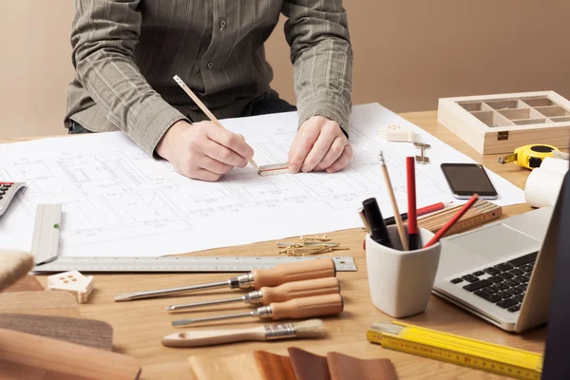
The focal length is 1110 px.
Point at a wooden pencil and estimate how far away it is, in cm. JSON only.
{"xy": [394, 204], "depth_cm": 100.7}
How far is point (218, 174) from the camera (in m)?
1.320
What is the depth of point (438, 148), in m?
1.453
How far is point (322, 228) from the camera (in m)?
1.192
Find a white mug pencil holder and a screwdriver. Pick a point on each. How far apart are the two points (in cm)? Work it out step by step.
White mug pencil holder: pixel (401, 274), depth ≈ 98.7 cm
Screwdriver: pixel (252, 279), depth ≈ 103.3 cm
Offset across the image ≈ 13.5 cm
Depth offset = 103.3 - 98.7 = 4.6 cm
Straight-line distance = √(offset across the image² + depth offset²) = √(13.5² + 4.6²) = 14.3 cm
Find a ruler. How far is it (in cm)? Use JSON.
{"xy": [179, 264], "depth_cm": 109.9}
